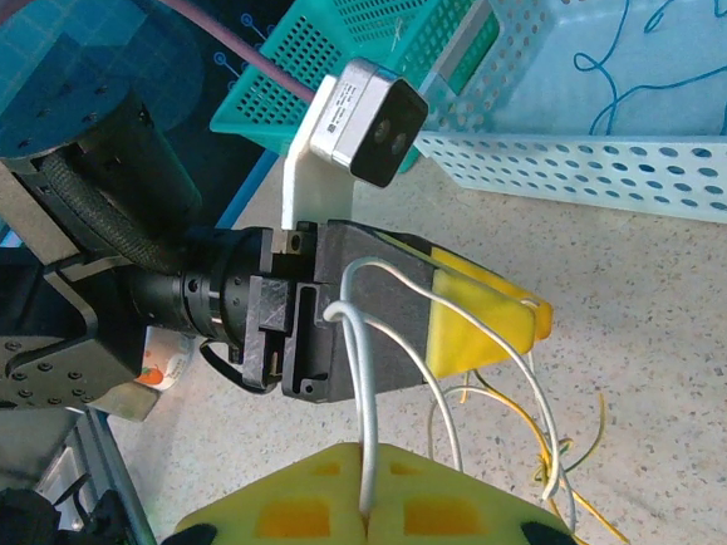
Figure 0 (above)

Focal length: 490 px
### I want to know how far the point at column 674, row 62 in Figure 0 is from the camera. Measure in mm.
358

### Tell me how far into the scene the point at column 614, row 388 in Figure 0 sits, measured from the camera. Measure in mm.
274

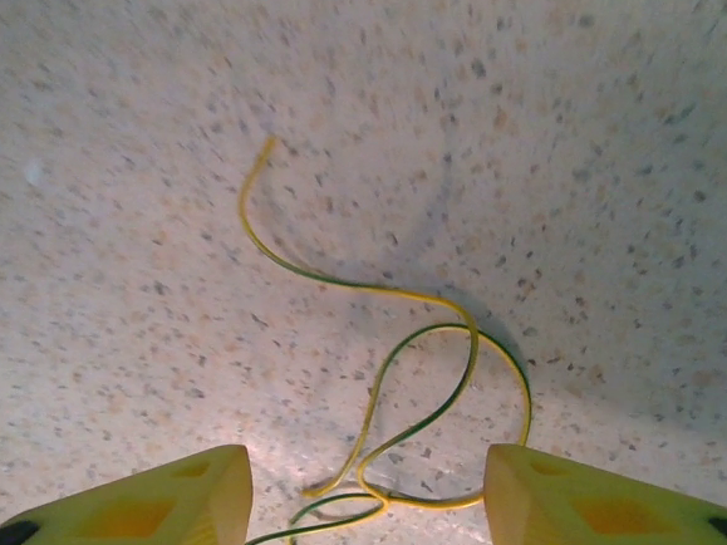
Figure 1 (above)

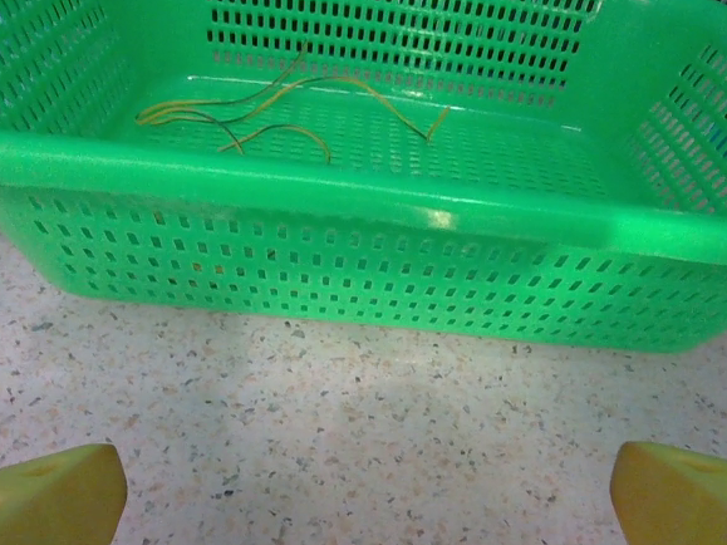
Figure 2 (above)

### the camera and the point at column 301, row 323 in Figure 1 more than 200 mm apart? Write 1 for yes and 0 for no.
0

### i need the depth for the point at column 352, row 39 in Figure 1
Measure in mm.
146

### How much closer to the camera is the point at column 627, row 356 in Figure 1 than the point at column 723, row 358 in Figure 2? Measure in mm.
103

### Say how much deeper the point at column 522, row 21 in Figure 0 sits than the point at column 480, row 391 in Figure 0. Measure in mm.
144

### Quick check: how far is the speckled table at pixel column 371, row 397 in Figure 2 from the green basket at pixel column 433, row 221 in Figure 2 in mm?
93

